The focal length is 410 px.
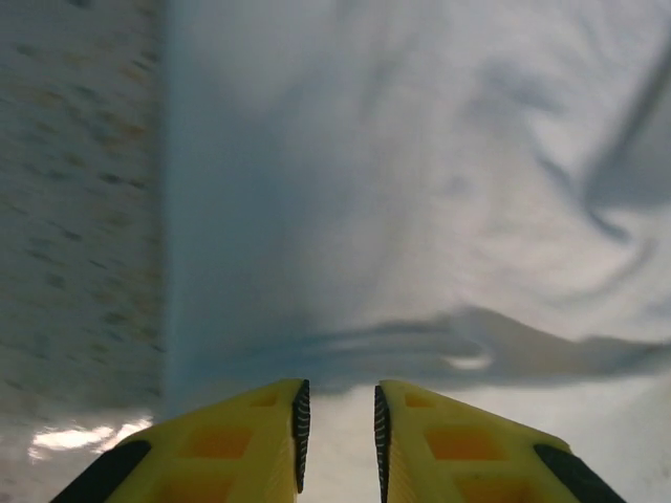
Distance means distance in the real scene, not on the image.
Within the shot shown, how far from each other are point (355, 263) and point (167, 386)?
0.057m

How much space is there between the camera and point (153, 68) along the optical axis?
0.084m

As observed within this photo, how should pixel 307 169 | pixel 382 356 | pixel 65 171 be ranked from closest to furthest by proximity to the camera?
pixel 65 171 < pixel 307 169 < pixel 382 356

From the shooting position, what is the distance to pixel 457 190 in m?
0.123

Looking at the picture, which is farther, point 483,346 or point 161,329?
point 483,346

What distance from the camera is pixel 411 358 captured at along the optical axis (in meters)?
0.129

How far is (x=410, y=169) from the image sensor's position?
115mm

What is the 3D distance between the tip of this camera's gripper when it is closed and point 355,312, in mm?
29

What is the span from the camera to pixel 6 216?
0.079 metres

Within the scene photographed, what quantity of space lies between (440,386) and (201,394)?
0.257 feet

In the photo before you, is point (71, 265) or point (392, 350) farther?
point (392, 350)

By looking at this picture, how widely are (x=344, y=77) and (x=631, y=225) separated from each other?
13.5 centimetres

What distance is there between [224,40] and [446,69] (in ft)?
0.198

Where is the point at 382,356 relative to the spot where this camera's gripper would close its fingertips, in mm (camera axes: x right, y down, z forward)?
(13, -2, 31)

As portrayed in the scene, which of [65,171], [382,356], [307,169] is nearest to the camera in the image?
[65,171]

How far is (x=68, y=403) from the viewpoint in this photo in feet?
0.296

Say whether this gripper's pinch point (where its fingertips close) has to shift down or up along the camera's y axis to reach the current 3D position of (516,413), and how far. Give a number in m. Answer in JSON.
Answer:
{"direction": "down", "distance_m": 0.029}

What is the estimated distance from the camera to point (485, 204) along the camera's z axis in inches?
5.07

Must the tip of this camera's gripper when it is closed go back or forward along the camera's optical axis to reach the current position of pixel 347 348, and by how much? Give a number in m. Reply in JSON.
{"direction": "forward", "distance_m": 0.025}

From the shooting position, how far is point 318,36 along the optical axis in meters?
0.096

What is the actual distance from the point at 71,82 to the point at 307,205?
5.5 cm

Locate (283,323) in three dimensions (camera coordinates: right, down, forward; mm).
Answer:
(-14, 19, 108)

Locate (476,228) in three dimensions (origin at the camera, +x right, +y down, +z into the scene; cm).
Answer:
(4.5, -0.7, 12.9)

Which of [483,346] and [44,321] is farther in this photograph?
[483,346]

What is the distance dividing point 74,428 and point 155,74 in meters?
0.080

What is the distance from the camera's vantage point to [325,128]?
102 millimetres

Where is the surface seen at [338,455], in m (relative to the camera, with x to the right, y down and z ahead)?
(0.001, 0.063, 0.125)
